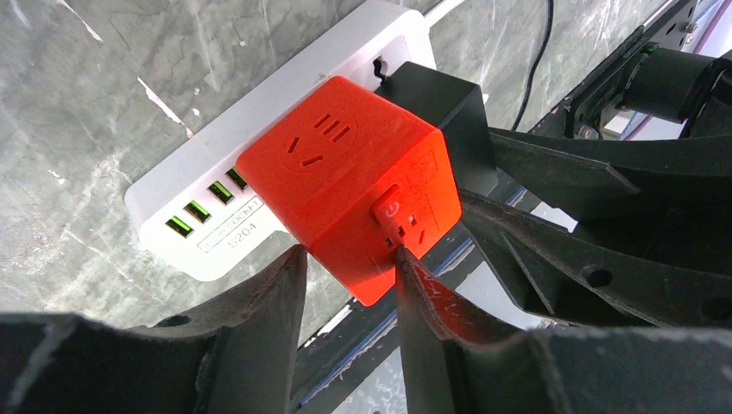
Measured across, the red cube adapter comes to 78 millimetres.
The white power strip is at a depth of 159 millimetres.
